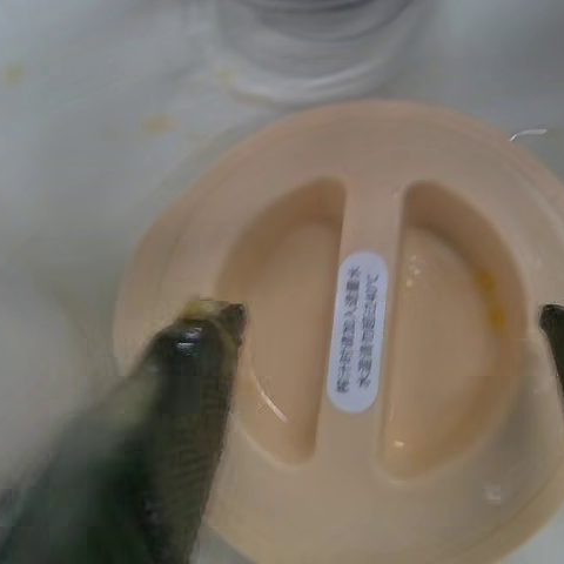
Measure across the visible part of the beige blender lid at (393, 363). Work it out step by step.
Real span ≈ 12.4 cm
Edge pixels: (225, 156), (531, 532)
Span in pixels = sqrt((531 - 225)^2 + (532 - 156)^2) = 485 px
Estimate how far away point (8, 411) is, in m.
0.114
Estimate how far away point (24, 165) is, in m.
0.172
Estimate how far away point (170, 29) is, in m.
0.178
